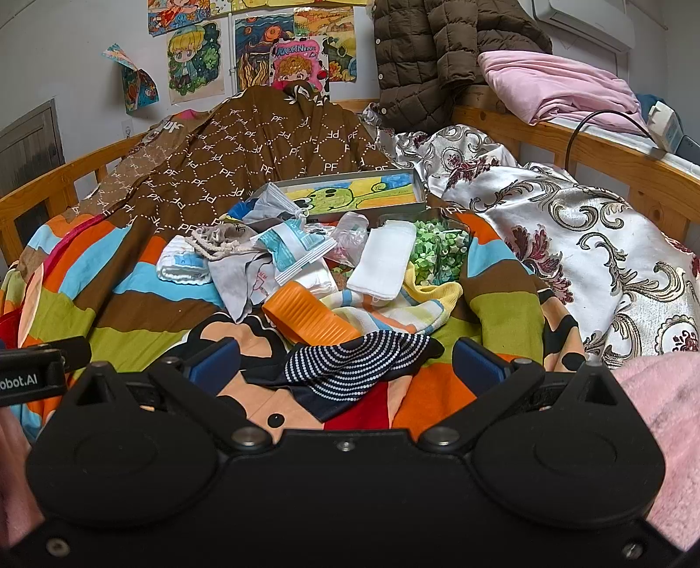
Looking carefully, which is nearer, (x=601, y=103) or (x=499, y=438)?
(x=499, y=438)

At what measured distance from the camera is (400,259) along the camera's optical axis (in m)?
0.323

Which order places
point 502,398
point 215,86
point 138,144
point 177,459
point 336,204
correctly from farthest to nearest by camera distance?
point 215,86 > point 138,144 > point 336,204 > point 502,398 > point 177,459

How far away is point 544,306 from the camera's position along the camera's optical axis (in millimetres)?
293

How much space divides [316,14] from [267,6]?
0.218m

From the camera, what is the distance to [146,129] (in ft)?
3.709

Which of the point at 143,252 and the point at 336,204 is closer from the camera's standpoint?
the point at 143,252

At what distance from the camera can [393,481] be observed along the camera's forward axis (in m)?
0.046

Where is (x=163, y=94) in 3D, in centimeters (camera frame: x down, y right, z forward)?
(-79.4, -83.5, 107.6)

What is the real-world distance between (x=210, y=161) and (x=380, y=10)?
79.6 centimetres

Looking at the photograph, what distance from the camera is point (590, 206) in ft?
1.074

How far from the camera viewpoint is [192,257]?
417 millimetres

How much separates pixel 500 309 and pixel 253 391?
9.35 inches

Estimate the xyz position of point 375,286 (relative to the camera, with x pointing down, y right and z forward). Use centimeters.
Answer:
(1.0, 2.1, 32.1)

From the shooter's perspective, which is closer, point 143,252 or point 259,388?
point 259,388

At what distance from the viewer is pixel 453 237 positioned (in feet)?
1.226

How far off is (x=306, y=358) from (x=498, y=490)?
247 millimetres

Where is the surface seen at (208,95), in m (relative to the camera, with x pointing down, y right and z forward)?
(-0.769, -0.622, 1.131)

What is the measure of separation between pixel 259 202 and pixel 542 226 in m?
0.416

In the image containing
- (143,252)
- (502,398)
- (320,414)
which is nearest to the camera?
(502,398)

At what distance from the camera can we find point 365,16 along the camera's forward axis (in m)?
1.063

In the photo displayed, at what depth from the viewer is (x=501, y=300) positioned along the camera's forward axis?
28.2cm

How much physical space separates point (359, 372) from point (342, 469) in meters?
0.217
